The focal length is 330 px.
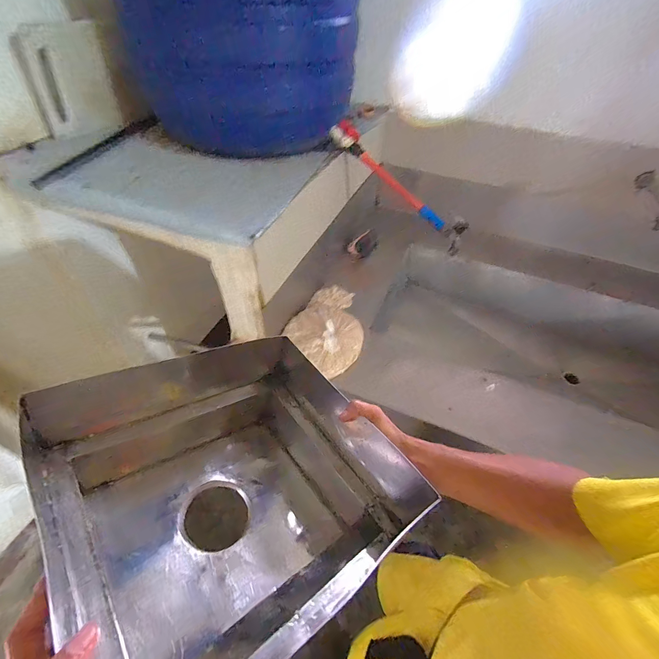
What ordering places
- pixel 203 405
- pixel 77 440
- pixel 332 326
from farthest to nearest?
pixel 332 326 > pixel 203 405 > pixel 77 440

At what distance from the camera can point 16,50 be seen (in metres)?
0.739

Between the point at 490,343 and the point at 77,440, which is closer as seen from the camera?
the point at 77,440

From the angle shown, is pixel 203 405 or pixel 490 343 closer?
pixel 203 405

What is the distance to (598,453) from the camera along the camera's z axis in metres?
0.833

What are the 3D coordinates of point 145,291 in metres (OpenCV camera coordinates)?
(-0.744, -0.153, 1.333)

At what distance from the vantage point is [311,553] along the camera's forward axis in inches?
19.19

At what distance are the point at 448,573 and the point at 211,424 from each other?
0.453 metres

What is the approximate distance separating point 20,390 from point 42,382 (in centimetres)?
6.2

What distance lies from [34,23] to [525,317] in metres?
1.645

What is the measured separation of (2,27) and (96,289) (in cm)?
68.7

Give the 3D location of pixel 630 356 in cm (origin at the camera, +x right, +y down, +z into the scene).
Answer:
(111.5, 10.1, 122.5)

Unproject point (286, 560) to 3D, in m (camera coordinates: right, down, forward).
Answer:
(-0.061, 0.330, 0.471)

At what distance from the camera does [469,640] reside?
337 millimetres

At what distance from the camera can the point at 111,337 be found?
48.51 inches

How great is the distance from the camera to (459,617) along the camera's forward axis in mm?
383

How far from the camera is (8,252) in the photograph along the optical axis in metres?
0.887

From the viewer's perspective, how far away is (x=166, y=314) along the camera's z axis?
143.1cm

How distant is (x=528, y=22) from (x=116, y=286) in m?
1.450

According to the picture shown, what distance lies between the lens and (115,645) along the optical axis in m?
0.296

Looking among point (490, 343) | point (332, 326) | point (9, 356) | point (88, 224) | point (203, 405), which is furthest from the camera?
point (490, 343)

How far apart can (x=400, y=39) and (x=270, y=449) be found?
51.20 inches

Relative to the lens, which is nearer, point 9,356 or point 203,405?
point 203,405
